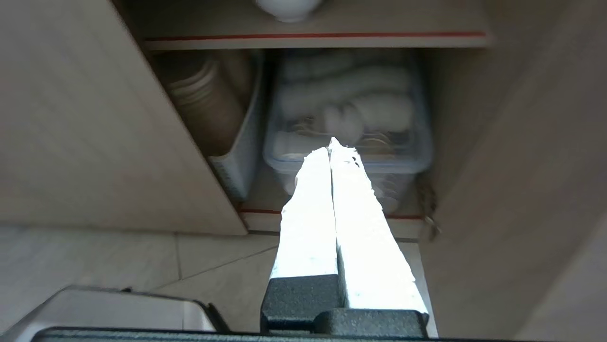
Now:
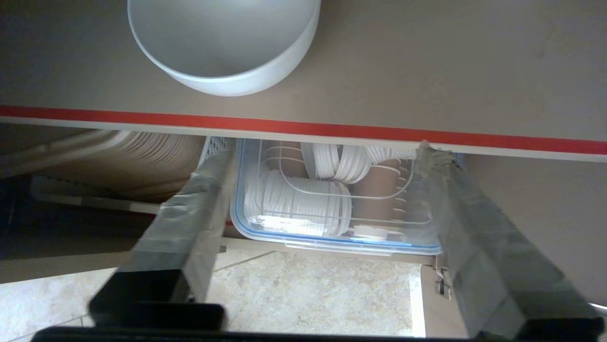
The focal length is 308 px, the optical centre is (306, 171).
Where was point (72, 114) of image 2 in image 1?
[191, 39]
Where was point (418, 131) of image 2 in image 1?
[385, 35]
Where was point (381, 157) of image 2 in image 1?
[372, 124]
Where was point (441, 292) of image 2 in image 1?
[431, 238]
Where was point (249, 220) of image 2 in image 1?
[278, 158]
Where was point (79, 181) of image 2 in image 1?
hidden
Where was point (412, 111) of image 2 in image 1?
[381, 29]
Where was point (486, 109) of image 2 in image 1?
[420, 25]
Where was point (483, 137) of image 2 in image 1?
[420, 35]
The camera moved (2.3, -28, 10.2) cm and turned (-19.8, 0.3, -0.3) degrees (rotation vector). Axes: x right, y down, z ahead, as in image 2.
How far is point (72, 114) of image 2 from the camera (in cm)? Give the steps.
Same point in image 1: (191, 39)
Lens distortion: small
With the camera's turn undone = (191, 39) rotated by (19.8, -0.3, 0.3) degrees = (160, -118)
Parallax in y = -118 - 114 = -232 px
Pixels from centre = -118 - 171 = -289 px
Depth = (focal length * move down - pixels from centre * move ahead) / parallax = (308 * (-28) - (-289) * 10.2) / (-232) = (-8624 - (-2947.8)) / (-232) = -5676.2 / (-232) = 24.5 cm
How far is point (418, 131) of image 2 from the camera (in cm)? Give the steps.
Same point in image 1: (385, 35)
Lens distortion: small
With the camera's turn undone = (385, 35) rotated by (19.8, -0.3, 0.3) degrees = (405, -122)
Parallax in y = -122 - 131 = -253 px
Pixels from centre = -122 - 171 = -293 px
Depth = (focal length * move down - pixels from centre * move ahead) / parallax = (308 * (-28) - (-293) * 10.2) / (-253) = (-8624 - (-2988.6)) / (-253) = -5635.4 / (-253) = 22.3 cm
